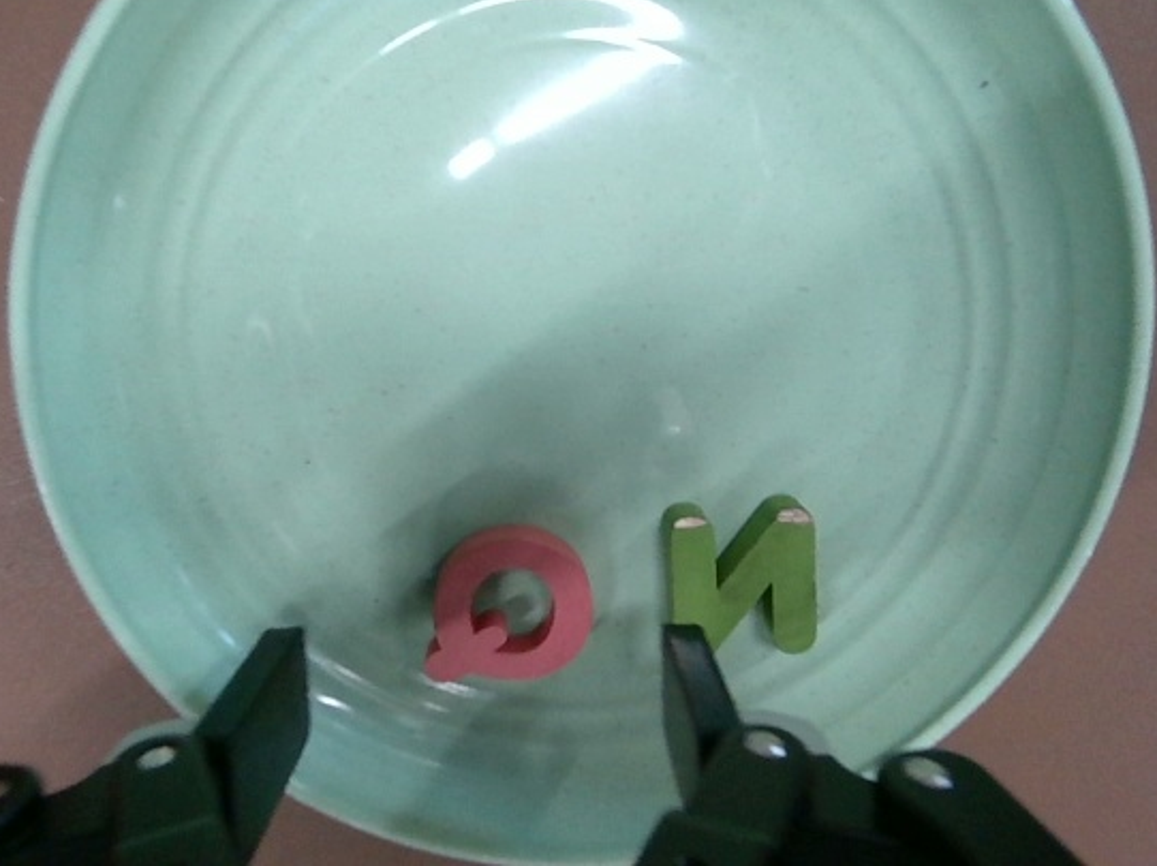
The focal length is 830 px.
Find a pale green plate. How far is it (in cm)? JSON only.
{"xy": [554, 268], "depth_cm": 16.3}
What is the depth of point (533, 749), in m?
0.174
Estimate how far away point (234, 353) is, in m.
0.162
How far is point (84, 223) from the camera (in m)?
0.143
